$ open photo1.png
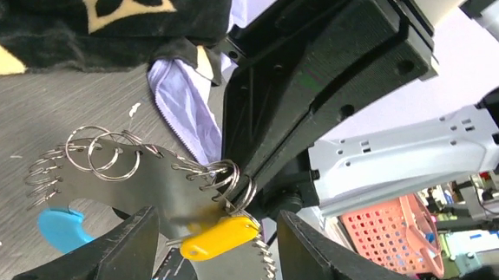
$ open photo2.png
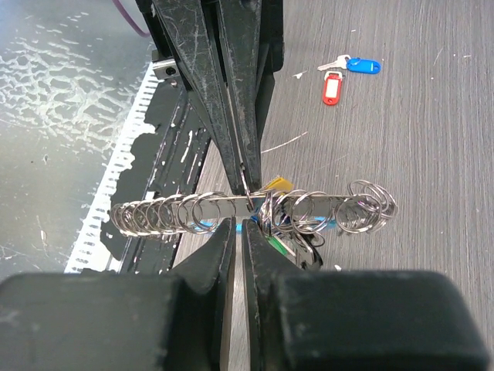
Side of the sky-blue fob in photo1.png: left.
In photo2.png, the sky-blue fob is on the right.
